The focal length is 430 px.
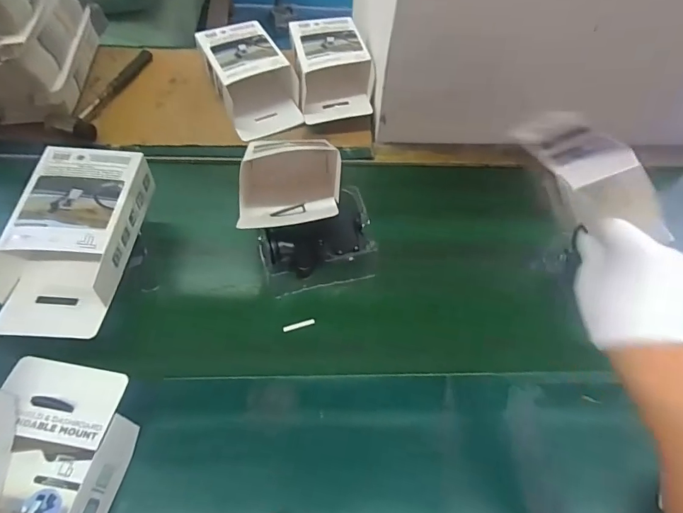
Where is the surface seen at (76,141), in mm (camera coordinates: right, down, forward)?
(-476, -206, 768)

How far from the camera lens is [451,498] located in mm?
541

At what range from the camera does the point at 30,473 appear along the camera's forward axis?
1.418 feet

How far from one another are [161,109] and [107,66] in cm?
18.9

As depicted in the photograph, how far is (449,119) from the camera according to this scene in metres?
0.820

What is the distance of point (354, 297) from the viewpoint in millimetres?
631

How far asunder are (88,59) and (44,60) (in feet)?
0.566

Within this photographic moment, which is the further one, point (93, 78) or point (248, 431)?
point (93, 78)

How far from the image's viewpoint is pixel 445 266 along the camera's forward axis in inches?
24.29

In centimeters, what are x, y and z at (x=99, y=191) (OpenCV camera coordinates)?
(-31.3, -8.4, 55.4)

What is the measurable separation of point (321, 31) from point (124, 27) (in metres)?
1.206

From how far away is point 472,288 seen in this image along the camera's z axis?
1.982ft

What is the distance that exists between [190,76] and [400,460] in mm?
830

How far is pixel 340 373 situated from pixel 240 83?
588 millimetres

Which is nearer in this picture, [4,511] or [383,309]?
[4,511]

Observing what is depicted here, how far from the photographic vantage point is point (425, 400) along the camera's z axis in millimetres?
581

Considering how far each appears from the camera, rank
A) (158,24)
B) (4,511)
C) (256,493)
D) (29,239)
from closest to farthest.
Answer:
(4,511)
(256,493)
(29,239)
(158,24)

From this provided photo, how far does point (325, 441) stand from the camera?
1.863ft

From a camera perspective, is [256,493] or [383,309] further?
[383,309]

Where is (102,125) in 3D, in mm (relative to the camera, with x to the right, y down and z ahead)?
(-467, -255, 834)

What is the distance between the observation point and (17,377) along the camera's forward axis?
0.487 m

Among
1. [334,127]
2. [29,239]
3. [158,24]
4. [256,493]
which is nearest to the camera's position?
[256,493]
